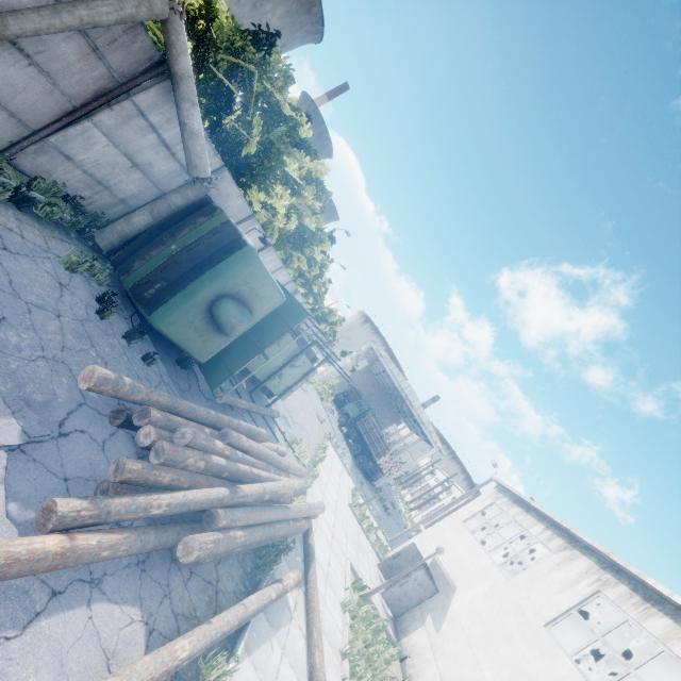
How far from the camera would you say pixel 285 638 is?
21.9 feet

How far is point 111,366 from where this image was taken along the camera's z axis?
6316mm

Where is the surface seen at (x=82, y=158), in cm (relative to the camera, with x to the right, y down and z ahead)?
(-562, -397, 741)

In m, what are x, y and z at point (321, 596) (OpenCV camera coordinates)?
(-0.50, 6.88, 9.16)

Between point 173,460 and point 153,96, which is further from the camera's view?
point 153,96

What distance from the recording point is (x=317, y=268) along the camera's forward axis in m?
51.2

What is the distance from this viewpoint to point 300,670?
6547 millimetres

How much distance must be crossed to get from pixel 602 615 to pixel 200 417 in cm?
2432

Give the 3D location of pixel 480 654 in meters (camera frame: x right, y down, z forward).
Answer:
(4.45, 10.01, 10.84)

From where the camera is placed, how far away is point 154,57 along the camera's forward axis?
6539mm

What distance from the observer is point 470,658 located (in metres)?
10.9

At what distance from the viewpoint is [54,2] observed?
17.0 ft

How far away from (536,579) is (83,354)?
15629 millimetres

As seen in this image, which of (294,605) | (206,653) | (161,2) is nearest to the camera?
(206,653)

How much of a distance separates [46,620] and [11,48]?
796 centimetres

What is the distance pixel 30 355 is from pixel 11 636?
10.9 feet

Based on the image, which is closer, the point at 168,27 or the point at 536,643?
the point at 168,27

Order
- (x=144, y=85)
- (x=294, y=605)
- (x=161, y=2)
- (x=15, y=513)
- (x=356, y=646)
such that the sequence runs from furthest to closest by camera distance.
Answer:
(x=356, y=646) → (x=294, y=605) → (x=144, y=85) → (x=161, y=2) → (x=15, y=513)

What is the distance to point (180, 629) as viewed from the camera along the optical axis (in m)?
4.59

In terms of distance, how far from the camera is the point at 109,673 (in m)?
3.51

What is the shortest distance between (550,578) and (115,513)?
14.3m

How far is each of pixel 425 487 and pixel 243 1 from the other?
11832 cm

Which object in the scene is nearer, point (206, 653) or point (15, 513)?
point (15, 513)
